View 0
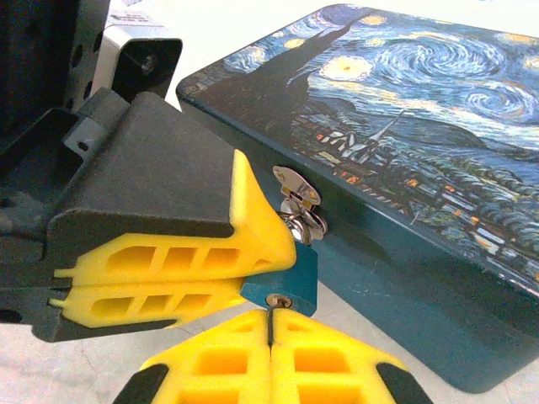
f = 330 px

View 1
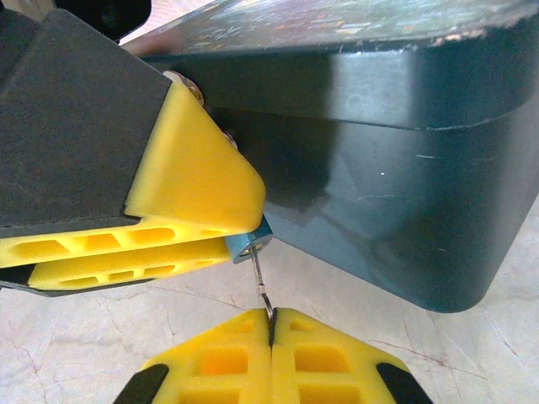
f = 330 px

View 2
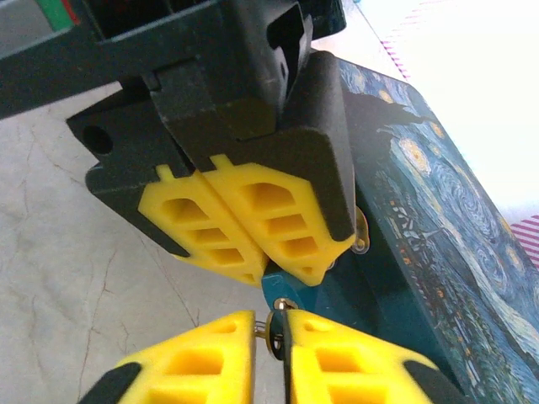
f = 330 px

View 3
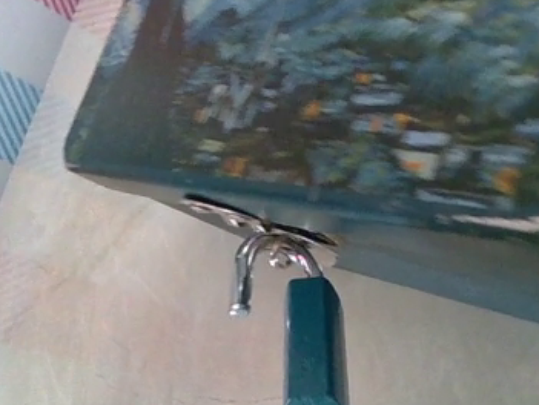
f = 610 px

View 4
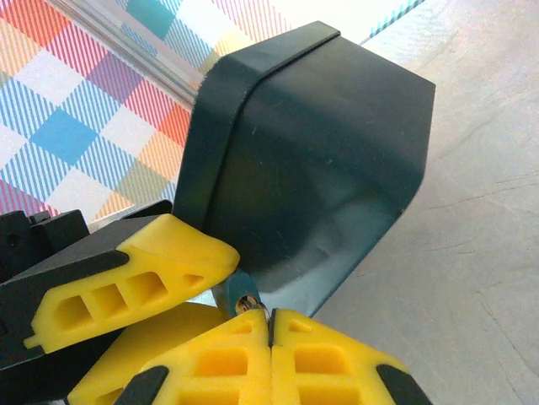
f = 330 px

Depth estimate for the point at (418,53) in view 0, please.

approximately 0.150 meters

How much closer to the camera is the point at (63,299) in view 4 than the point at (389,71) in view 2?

0.378 meters

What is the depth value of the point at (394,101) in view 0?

approximately 0.127 meters

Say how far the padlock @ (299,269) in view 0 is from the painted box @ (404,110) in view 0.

approximately 0.070 meters

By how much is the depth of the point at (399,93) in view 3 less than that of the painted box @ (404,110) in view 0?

0.044 meters

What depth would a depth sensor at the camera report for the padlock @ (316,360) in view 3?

approximately 0.096 meters

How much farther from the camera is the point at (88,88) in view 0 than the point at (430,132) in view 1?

0.042 meters

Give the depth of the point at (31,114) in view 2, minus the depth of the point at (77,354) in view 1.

-0.063 meters

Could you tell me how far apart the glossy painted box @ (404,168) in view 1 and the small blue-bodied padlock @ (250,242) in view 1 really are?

approximately 0.046 meters

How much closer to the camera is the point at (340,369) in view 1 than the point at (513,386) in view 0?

0.054 meters

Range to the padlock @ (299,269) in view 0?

approximately 0.108 meters

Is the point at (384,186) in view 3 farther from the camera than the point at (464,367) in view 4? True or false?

false

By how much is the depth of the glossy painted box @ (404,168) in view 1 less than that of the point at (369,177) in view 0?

0.030 meters

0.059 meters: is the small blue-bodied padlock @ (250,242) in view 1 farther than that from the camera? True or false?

true

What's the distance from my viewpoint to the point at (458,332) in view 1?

approximately 0.124 meters

